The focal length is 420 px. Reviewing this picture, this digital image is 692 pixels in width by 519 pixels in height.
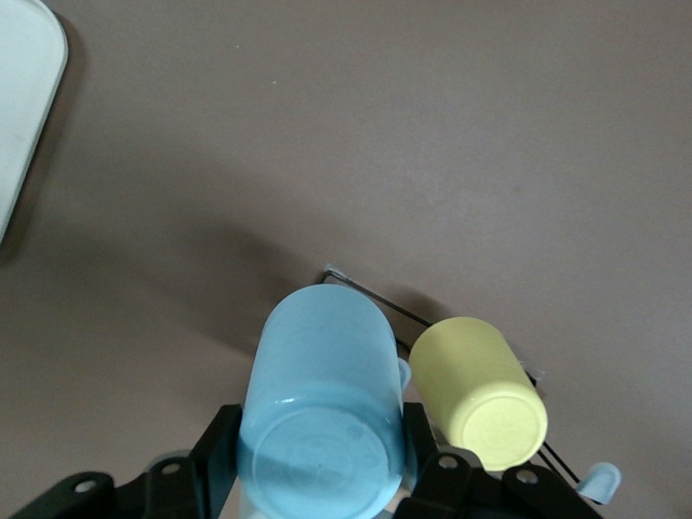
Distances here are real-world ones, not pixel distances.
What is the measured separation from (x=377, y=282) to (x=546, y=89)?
22.0cm

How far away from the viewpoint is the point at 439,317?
391 millimetres

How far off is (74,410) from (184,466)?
35.1 cm

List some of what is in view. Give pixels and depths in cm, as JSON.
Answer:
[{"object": "grey-tipped peg", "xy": [600, 476], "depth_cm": 42.9}, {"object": "light blue cup", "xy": [325, 415], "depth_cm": 12.8}]

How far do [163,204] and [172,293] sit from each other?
0.078 m

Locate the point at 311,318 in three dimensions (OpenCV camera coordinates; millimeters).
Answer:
(-16, 23, 175)

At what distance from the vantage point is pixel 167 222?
35.6cm

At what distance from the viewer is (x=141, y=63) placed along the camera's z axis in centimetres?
32.9

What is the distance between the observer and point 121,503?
106 millimetres

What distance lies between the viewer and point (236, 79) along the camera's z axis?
1.103 feet

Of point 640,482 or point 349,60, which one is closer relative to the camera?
point 349,60

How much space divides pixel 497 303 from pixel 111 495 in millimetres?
349

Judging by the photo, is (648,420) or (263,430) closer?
(263,430)

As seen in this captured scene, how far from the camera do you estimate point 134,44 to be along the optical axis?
0.326 m

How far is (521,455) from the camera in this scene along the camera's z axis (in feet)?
0.828

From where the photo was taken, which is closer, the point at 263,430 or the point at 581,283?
the point at 263,430

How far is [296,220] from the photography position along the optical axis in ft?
1.190

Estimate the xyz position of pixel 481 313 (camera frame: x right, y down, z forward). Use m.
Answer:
(0.124, 0.046, 0.392)
